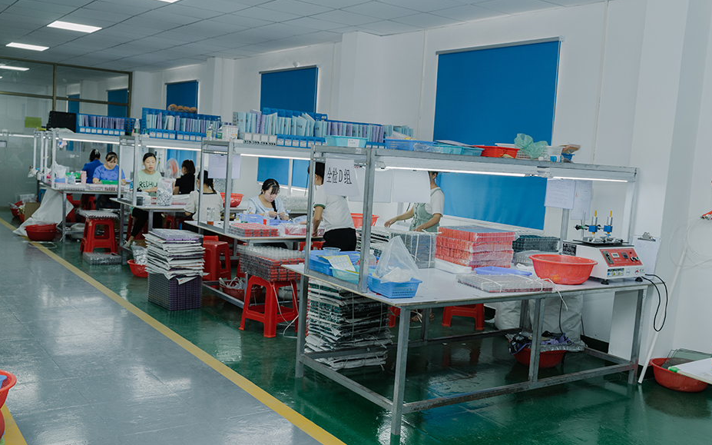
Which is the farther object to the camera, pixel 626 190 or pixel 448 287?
pixel 626 190

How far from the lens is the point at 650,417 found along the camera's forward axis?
13.6ft

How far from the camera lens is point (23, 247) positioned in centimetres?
876

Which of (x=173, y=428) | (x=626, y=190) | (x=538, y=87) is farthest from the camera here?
(x=538, y=87)

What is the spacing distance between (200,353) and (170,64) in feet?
33.5

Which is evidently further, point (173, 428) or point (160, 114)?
point (160, 114)

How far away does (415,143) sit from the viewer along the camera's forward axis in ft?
12.7

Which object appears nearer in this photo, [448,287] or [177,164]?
[448,287]

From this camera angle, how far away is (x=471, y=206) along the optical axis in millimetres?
7169

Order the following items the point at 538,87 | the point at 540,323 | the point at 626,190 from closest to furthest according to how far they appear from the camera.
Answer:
the point at 540,323 < the point at 626,190 < the point at 538,87

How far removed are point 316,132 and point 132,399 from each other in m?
4.50

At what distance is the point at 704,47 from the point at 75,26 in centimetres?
896

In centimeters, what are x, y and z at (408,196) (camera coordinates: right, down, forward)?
(33, -16, 376)

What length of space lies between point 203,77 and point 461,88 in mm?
7090

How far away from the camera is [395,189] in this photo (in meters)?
3.72

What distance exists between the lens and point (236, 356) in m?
4.76

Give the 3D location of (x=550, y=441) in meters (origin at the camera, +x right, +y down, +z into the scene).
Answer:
(1.19, 1.34, 3.64)

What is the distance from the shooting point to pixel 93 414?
3.50 m

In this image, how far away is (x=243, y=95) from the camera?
11.6 metres

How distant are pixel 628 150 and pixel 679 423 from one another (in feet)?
8.61

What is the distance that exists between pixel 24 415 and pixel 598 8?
19.7 ft

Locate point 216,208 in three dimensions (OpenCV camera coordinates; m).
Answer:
(-1.56, -0.15, 6.64)

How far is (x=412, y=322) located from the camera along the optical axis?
20.4ft
